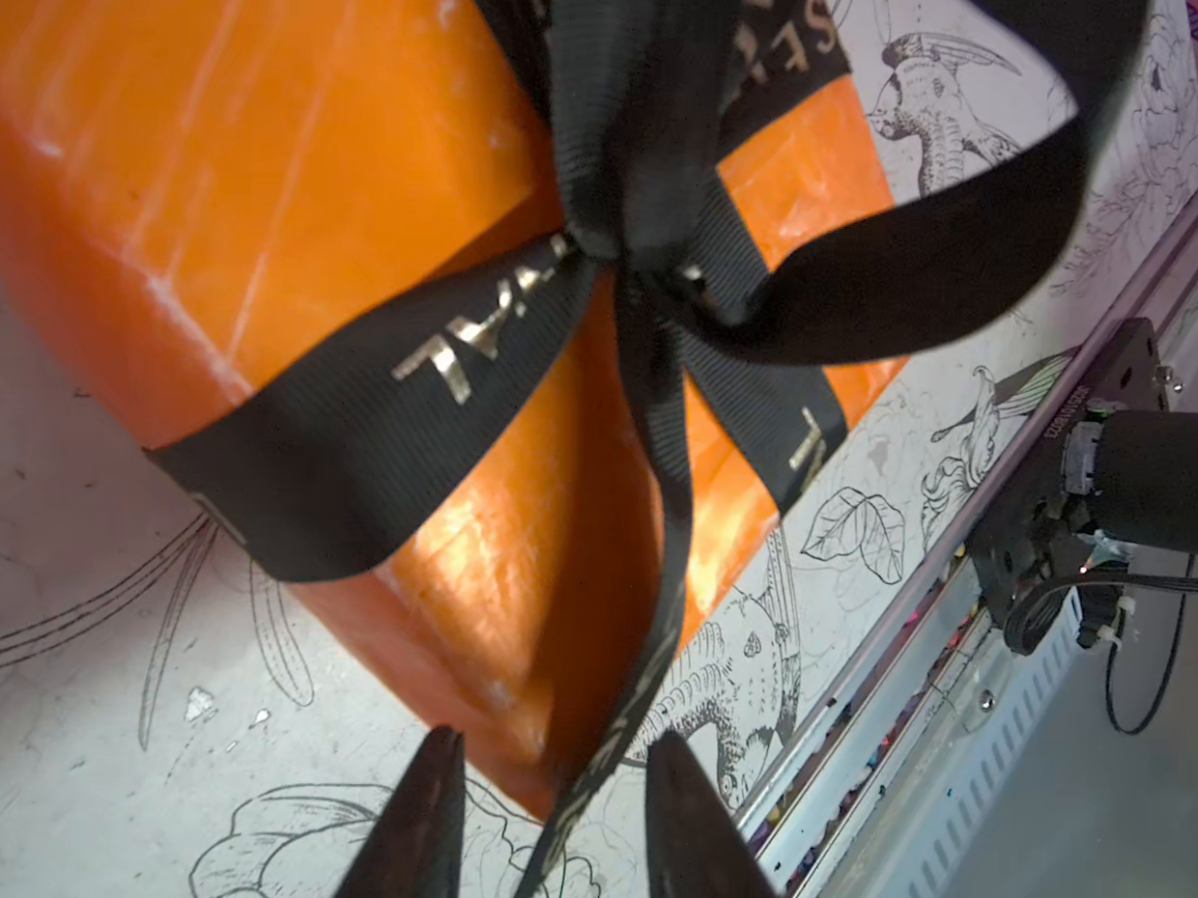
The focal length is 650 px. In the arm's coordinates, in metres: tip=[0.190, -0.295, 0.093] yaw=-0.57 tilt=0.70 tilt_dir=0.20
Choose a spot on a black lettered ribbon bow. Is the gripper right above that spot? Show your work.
Black lettered ribbon bow: pixel (330, 464)
Spot straight below the gripper: (560, 767)
Error right in the picture ≈ -0.033 m
Error up in the picture ≈ 0.043 m
Picture right, in the arm's axes = (cos(yaw), sin(yaw)) = (cos(-0.57), sin(-0.57)) = (0.842, -0.540)
Picture up, in the arm's axes = (-sin(yaw), cos(yaw)) = (0.540, 0.842)
Move = error right * picture right + error up * picture up = -0.033 * (0.842, -0.540) + 0.043 * (0.540, 0.842) = (-0.005, 0.054) m
Target = tip + move = (0.190, -0.295) + (-0.005, 0.054) = (0.185, -0.241) m
Length of the move = sqrt((-0.005)^2 + 0.054^2) = 0.054 m
Lined up (within 0.02 m)? 0.054 >= 0.02, so no
